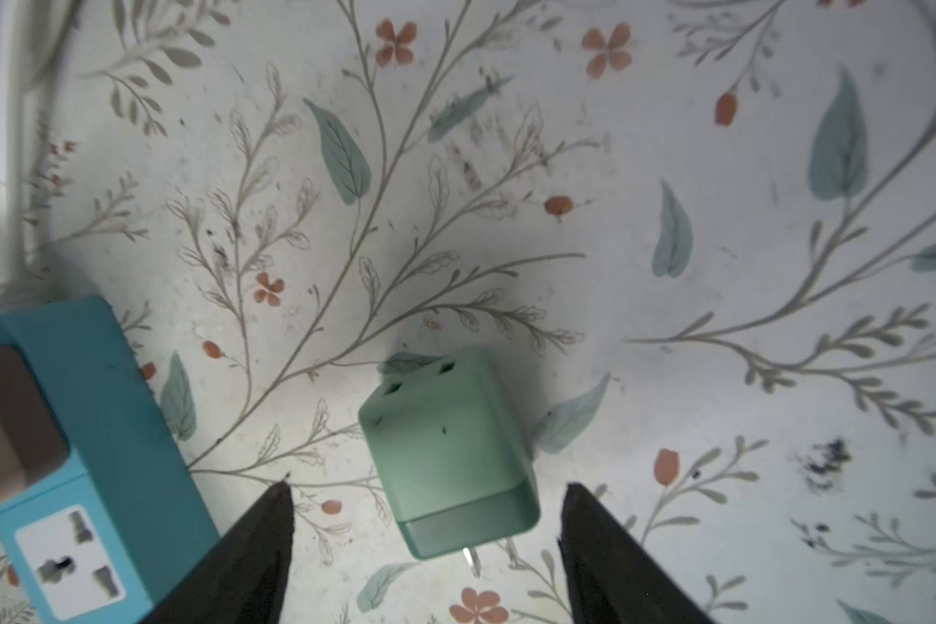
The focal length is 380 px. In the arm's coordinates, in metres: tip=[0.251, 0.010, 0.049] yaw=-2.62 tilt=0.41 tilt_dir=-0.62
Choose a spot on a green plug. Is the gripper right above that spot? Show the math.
Green plug: at (447, 455)
Spot straight below the gripper: (431, 473)
Offset right in the image ≈ 0.005 m
Offset up in the image ≈ 0.006 m
Image right, in the arm's axes = (cos(yaw), sin(yaw)) = (cos(-2.62), sin(-2.62)) = (-0.867, -0.498)
Image up, in the arm's axes = (-sin(yaw), cos(yaw)) = (0.498, -0.867)
Move = offset right × image right + offset up × image up = 0.005 × (-0.867, -0.498) + 0.006 × (0.498, -0.867) = (-0.001, -0.008) m
Goal = tip + move = (0.251, 0.010) + (-0.001, -0.008) = (0.250, 0.002) m
Length of the move = √((-0.001)² + (-0.008)²) = 0.008 m
Lined up (within 0.02 m)? 0.008 < 0.02, so yes
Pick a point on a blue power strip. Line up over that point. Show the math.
Blue power strip: at (97, 379)
Spot straight below the gripper: (431, 473)
Offset right in the image ≈ -0.121 m
Offset up in the image ≈ 0.016 m
Image right, in the arm's axes = (cos(yaw), sin(yaw)) = (cos(-2.62), sin(-2.62)) = (-0.867, -0.498)
Image up, in the arm's axes = (-sin(yaw), cos(yaw)) = (0.498, -0.867)
Move = offset right × image right + offset up × image up = -0.121 × (-0.867, -0.498) + 0.016 × (0.498, -0.867) = (0.113, 0.046) m
Goal = tip + move = (0.251, 0.010) + (0.113, 0.046) = (0.364, 0.056) m
Length of the move = √(0.113² + 0.046²) = 0.122 m
Lined up already (within 0.02 m)? 0.122 ≥ 0.02, so no
